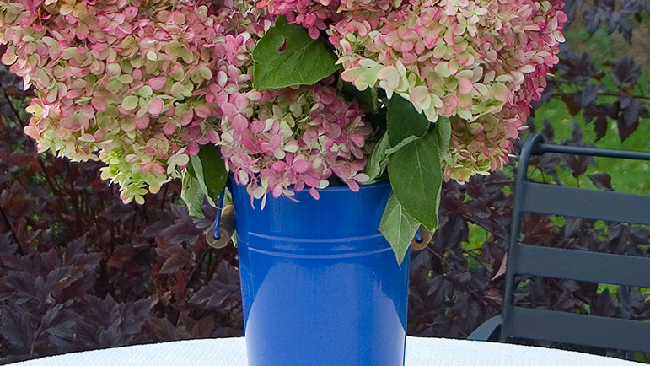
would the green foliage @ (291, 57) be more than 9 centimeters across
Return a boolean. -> false
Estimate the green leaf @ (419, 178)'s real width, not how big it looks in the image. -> 4 centimeters
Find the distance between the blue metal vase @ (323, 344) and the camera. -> 134 centimeters
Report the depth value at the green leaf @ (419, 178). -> 128 centimeters
